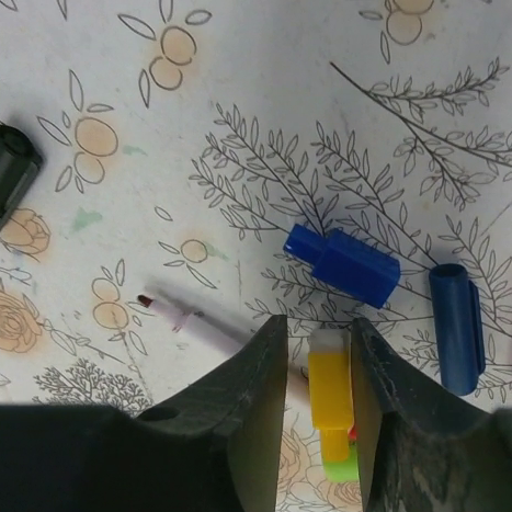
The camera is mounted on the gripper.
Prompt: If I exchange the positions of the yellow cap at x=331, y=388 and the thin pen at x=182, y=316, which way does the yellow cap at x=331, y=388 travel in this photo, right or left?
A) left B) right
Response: A)

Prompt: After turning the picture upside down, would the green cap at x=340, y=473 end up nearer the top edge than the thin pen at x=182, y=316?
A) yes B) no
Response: A)

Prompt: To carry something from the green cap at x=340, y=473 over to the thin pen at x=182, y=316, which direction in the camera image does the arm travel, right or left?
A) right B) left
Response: B)

